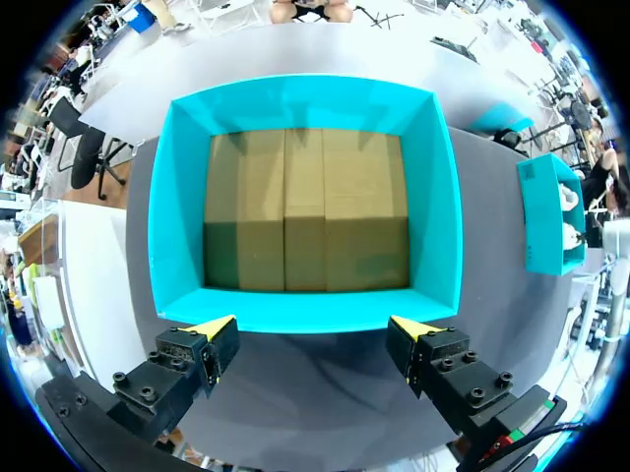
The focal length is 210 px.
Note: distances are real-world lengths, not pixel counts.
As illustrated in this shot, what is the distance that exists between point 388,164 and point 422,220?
0.119 m

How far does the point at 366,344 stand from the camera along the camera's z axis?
0.339 meters

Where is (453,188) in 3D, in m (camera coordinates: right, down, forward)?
(0.166, -0.062, 0.201)

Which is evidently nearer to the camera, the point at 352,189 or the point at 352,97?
the point at 352,97

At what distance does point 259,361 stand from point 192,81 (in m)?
0.938

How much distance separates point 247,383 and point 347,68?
1.031 m

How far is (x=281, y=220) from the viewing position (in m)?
0.331

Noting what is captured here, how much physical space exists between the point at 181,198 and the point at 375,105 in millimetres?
319

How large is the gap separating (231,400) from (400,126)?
2.134 feet

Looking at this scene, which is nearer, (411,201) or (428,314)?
(428,314)

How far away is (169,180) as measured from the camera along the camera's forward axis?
225 millimetres

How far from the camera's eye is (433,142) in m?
0.228

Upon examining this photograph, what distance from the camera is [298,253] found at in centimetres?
33.2

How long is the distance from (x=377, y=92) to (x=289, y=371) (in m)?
0.484

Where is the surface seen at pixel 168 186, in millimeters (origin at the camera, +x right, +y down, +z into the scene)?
(-194, -73, 224)

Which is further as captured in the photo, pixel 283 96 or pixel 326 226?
pixel 326 226

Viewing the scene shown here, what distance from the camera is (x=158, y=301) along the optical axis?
0.198m

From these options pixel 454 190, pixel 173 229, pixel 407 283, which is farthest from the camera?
pixel 407 283

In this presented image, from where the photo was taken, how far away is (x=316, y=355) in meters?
0.338

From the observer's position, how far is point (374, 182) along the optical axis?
332 millimetres

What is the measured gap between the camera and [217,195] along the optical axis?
13.00 inches

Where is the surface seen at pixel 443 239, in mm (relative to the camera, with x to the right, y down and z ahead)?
(167, -2, 231)

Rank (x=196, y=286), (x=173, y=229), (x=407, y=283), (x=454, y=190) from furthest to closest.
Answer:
(x=407, y=283) > (x=196, y=286) > (x=173, y=229) > (x=454, y=190)
